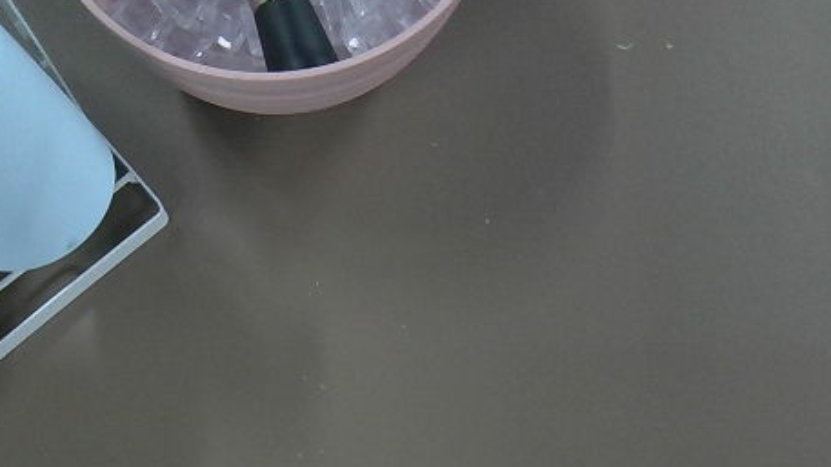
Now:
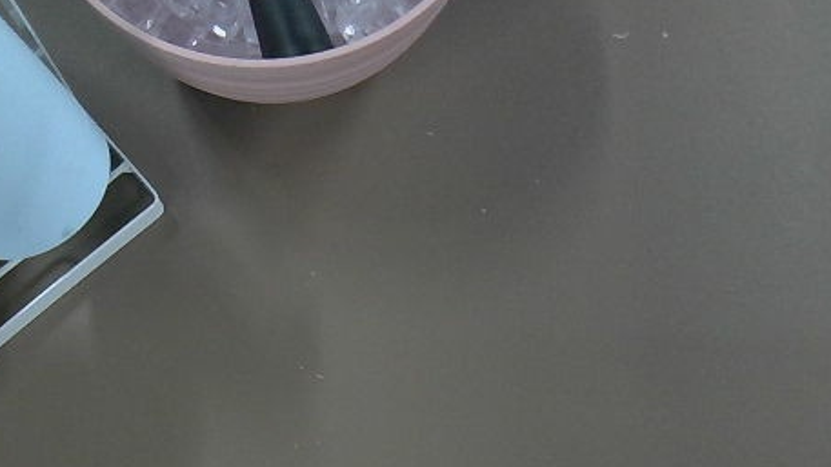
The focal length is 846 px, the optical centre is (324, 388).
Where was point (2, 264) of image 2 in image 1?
[7, 274]
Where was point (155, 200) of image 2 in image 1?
[159, 210]
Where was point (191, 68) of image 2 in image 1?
[195, 80]
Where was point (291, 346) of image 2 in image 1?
[295, 355]
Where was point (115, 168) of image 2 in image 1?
[120, 178]
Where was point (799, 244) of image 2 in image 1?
[802, 255]
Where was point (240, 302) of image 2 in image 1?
[244, 312]
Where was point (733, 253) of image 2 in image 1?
[736, 264]
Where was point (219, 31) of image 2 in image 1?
[223, 43]
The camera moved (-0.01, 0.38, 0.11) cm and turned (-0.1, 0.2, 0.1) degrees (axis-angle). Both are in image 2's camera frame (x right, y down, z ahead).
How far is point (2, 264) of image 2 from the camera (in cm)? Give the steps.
Match in image 1: (7, 274)
Lens distortion: small
Corrected for the turn = (7, 274) rotated by (0.1, -0.2, -0.1) degrees = (3, 273)
Shift in y = 273 - 264 = 9 px, too small to triangulate
Depth by eye ≈ 42.2 cm
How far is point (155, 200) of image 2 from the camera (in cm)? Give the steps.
Match in image 1: (159, 210)
Lens distortion: small
Corrected for the turn = (159, 210) rotated by (0.1, -0.2, -0.1) degrees = (156, 209)
Shift in y = 209 - 200 = 9 px, too small to triangulate
Depth by eye ≈ 41.9 cm
